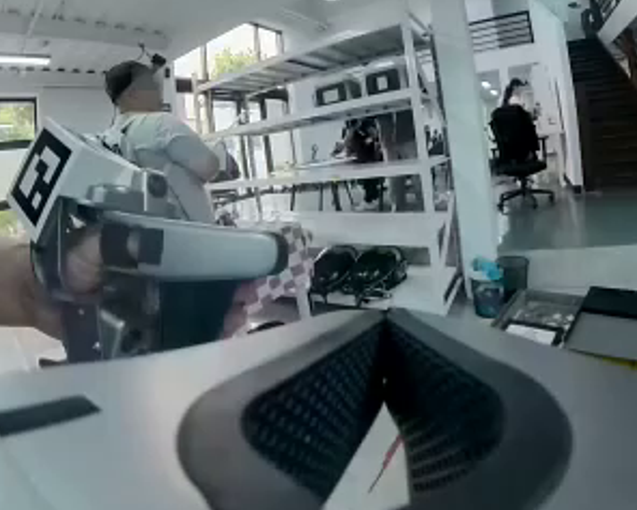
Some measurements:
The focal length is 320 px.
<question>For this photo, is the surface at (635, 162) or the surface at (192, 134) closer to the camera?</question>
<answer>Should be the surface at (192, 134).</answer>
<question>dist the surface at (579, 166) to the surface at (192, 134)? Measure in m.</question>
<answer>That's roughly 3.82 meters.</answer>
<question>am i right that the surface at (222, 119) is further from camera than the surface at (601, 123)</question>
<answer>Yes.</answer>
